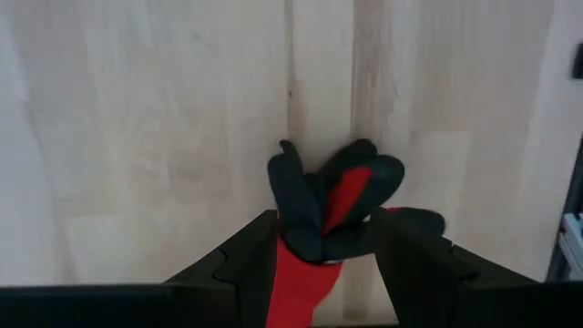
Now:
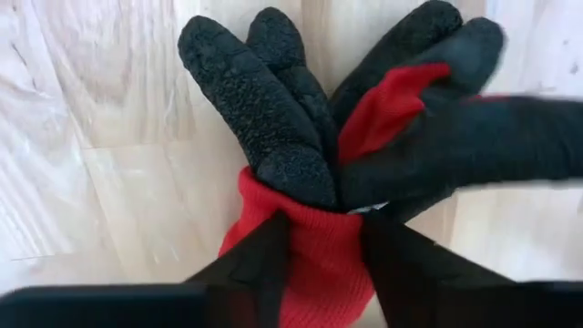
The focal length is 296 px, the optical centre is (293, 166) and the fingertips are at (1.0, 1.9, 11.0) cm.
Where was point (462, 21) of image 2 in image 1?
[377, 153]
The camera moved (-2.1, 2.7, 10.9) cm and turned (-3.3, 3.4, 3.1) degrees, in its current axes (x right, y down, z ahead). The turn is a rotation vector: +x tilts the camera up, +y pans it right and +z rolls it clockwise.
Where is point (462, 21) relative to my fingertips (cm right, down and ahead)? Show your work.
Same point in image 1: (377, 153)
Lens distortion: small
Corrected for the turn = (377, 153) rotated by (3.3, -3.4, -3.1) degrees = (357, 132)
Disparity in y = 132 − 21 = 111 px
Pixels from centre = 132 − 166 = -34 px
Depth = (focal length × move down − pixels from centre × move ahead) / disparity = (296 × 2.7 − (-34) × 10.9) / 111 = (799.2 − (-370.6)) / 111 = 1169.8 / 111 = 10.5 cm
Right of the camera = (x − centre x) × depth / focal length = (462 − 293) × 10.5 / 296 = 6.0 cm
Down from the camera = (y − centre y) × depth / focal length = (21 − 166) × 10.5 / 296 = -5.1 cm
Offset = (right, down, depth) − fingertips = (6.0, -5.1, 10.5) − (1.0, 1.9, 11.0) = (5.0, -7.0, -0.5) cm
Would the fingertips close on that exact spot? no
